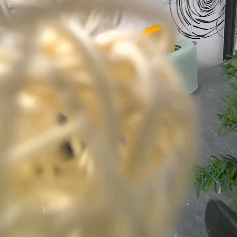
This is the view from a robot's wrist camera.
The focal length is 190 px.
the spot at (192, 90) depth from viewpoint (cm): 63.5
the spot at (146, 2) depth (from camera) (cm): 63.1
depth to the spot at (225, 47) (cm): 81.5
farther from viewpoint the spot at (191, 86) vs the spot at (217, 41): spot at (217, 41)
